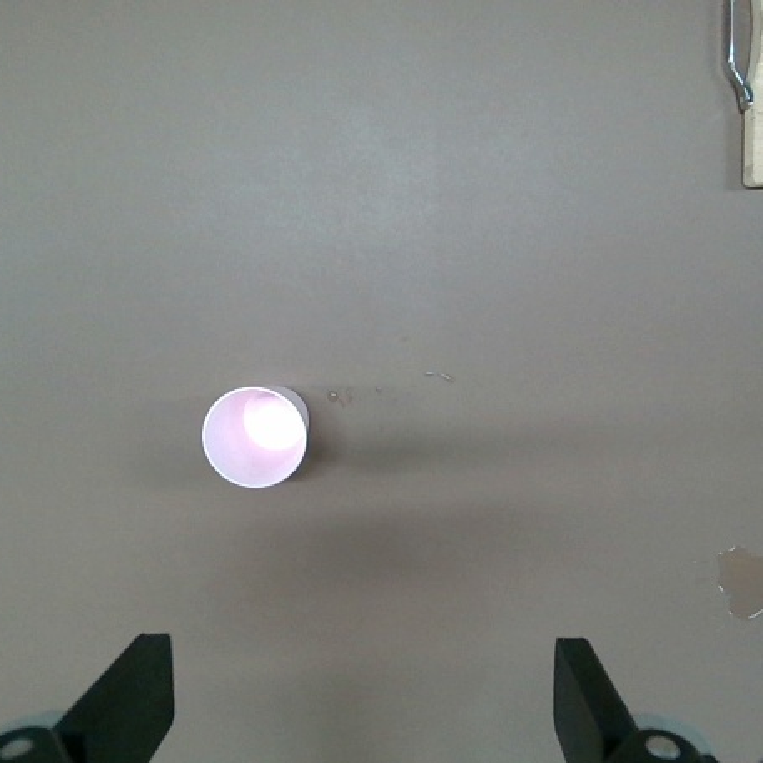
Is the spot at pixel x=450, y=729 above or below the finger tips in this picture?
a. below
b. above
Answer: a. below
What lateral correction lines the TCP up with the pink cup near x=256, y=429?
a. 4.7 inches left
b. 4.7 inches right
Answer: a. 4.7 inches left
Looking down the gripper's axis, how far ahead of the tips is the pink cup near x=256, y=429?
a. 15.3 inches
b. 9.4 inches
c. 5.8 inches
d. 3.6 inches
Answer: a. 15.3 inches
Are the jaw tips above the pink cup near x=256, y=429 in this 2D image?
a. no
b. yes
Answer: a. no
